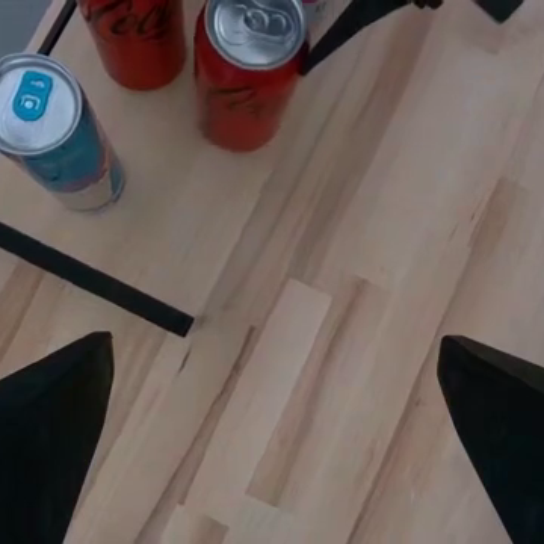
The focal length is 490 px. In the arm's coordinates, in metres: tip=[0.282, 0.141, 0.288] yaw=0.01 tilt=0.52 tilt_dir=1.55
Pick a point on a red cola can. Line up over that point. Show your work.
Red cola can: pixel (250, 30)
Going straight down, the gripper lands at: (251, 362)
Error right in the image ≈ -0.005 m
Error up in the image ≈ 0.170 m
Image right, in the arm's axes = (cos(yaw), sin(yaw)) = (cos(0.01), sin(0.01)) = (1.000, 0.010)
Image up, in the arm's axes = (-sin(yaw), cos(yaw)) = (-0.010, 1.000)
Move = error right · image right + error up · image up = -0.005 · (1.000, 0.010) + 0.170 · (-0.010, 1.000) = (-0.007, 0.170) m
Target = tip + move = (0.282, 0.141) + (-0.007, 0.170) = (0.275, 0.311) m
Distance to move = √((-0.007)² + 0.170²) = 0.170 m
Lined up already (within 0.02 m)? 0.170 ≥ 0.02, so no
